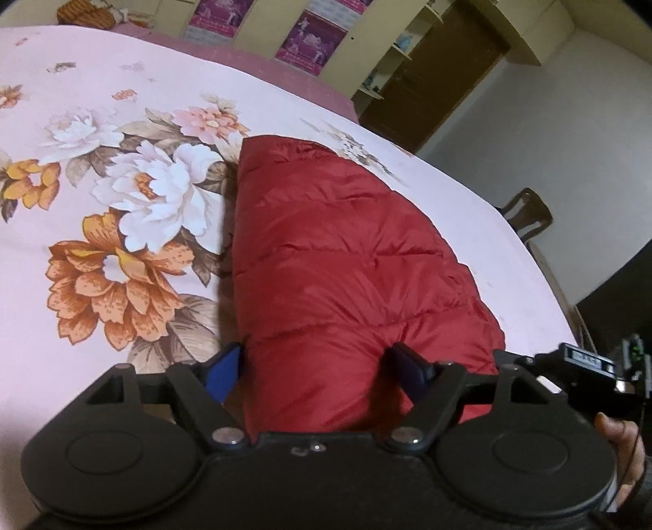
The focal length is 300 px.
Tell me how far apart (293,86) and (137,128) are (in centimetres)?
145.0

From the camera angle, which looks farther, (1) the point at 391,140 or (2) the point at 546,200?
(1) the point at 391,140

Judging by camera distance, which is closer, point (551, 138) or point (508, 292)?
point (508, 292)

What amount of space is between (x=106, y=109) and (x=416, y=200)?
0.477m

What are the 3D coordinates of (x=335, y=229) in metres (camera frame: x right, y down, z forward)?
(0.008, -0.026, 0.170)

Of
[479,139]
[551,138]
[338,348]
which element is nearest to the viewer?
[338,348]

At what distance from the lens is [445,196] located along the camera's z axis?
0.609 meters

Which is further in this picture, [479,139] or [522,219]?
[479,139]

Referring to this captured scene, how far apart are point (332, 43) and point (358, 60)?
0.846 ft

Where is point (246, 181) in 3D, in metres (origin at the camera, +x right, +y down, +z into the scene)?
(-0.051, -0.065, 0.197)

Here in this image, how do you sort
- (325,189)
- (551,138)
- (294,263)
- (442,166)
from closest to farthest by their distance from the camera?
(294,263)
(325,189)
(551,138)
(442,166)

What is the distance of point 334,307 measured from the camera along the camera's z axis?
136 millimetres

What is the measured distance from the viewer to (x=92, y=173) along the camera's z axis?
0.587ft

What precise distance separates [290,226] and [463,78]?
11.108 ft

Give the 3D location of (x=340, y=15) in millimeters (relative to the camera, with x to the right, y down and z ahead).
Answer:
(142, -1921, 1616)

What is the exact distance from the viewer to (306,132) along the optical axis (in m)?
0.428

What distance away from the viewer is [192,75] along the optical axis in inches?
14.53

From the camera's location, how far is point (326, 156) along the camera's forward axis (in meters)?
0.218

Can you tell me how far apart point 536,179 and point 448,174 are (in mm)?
1043

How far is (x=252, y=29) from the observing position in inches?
64.65

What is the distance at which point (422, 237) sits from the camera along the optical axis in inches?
8.04

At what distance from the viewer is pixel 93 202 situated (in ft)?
0.549

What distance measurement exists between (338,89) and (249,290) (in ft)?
8.247
